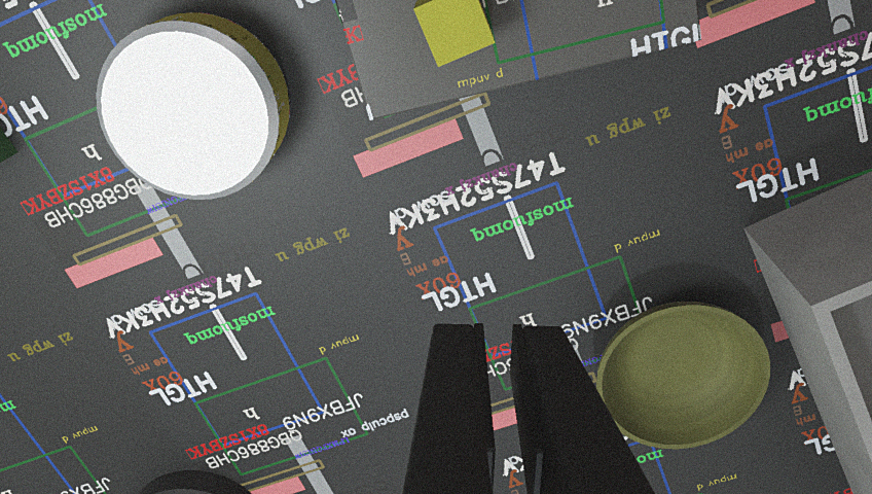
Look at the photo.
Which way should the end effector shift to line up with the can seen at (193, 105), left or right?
With the gripper as reference, the can seen at (193, 105) sits to the left.
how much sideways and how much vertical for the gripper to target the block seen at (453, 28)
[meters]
You point straight at the block seen at (453, 28) after moving 0.005m to the left and 0.028m up.
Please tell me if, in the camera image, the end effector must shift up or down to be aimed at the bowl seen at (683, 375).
To line up on the bowl seen at (683, 375), the camera view shows the gripper should go down.
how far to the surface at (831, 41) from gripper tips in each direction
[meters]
Getting the fingertips onto the surface at (831, 41) requires moving 0.177m to the right, 0.012m up and 0.271m forward.
